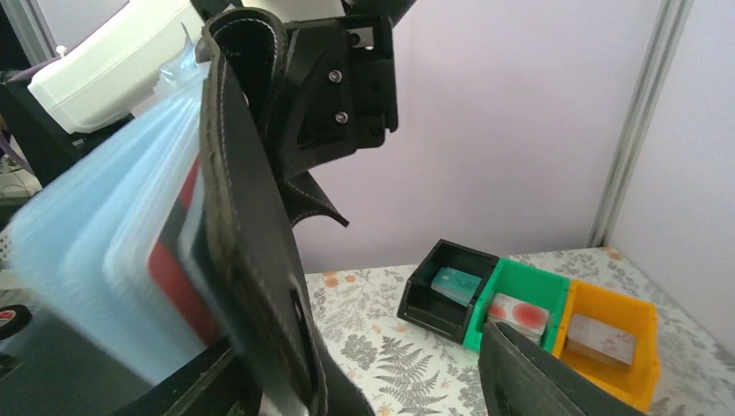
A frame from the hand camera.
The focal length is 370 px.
**How far does the camera sit from the orange bin near column 636, row 373?**
51.7cm

**Work out which of the red card near column 169, row 260 and the point at column 627, row 258 is closer to the camera.**
the red card near column 169, row 260

**Depth to the point at column 471, row 144, please.**
71.9cm

